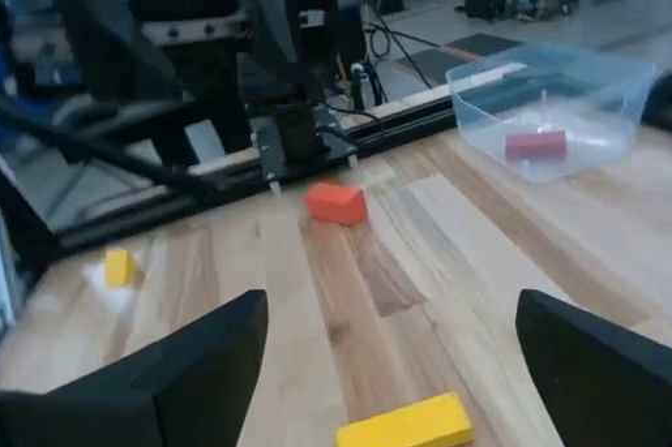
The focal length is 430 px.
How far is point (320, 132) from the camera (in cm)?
56.3
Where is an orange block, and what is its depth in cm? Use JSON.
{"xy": [337, 202], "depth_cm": 43.9}
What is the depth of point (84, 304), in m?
0.45
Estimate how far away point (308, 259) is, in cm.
41.5
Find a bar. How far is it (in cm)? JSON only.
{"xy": [406, 430], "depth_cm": 23.7}
